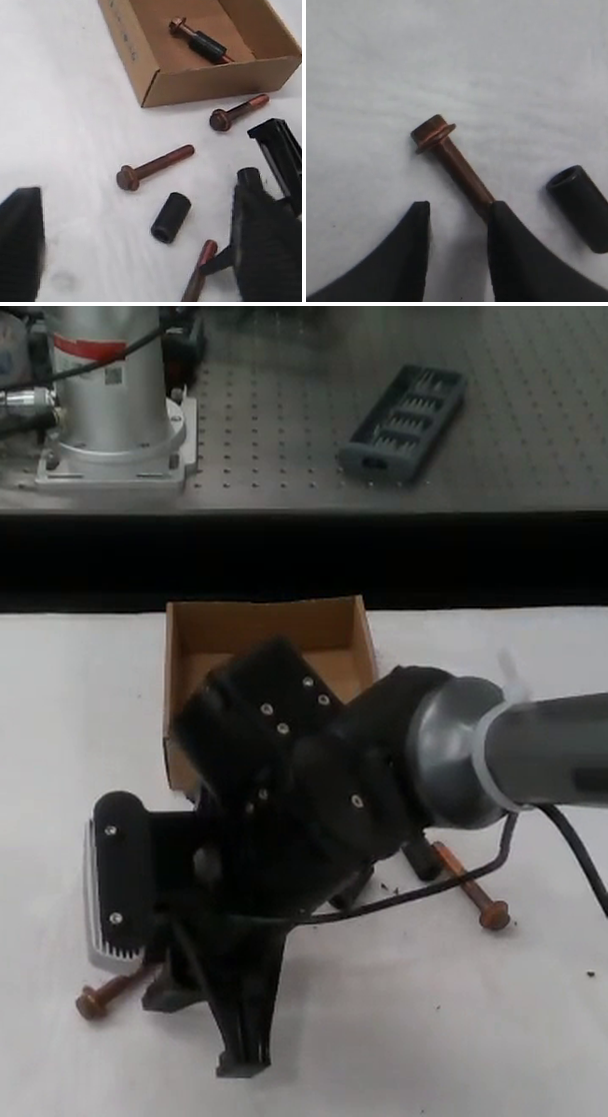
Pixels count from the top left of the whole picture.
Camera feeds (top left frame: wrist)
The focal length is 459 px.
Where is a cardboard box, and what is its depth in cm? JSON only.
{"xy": [215, 82], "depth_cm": 40.4}
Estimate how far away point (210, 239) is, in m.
0.336
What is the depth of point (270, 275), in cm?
7.9
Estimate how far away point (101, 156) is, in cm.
36.0
